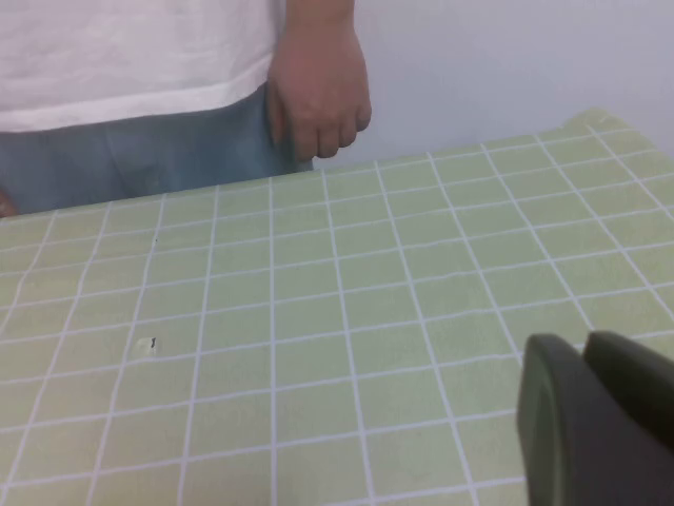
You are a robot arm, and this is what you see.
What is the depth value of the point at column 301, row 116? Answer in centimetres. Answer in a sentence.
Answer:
The distance from the camera to the point at column 301, row 116 is 56.4 centimetres.
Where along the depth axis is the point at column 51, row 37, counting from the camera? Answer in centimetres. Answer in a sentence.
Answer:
Along the camera's viewing axis, the point at column 51, row 37 is 52.8 centimetres out.
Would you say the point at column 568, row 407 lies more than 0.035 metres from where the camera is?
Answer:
yes
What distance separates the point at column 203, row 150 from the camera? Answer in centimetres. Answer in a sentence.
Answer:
Relative to the camera, the point at column 203, row 150 sits at a depth of 62.0 centimetres.
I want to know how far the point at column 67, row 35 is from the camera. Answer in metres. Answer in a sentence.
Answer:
The point at column 67, row 35 has a depth from the camera of 0.528 metres.
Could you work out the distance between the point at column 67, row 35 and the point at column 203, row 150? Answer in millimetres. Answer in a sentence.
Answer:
Going straight from the point at column 67, row 35 to the point at column 203, row 150 covers 151 millimetres.
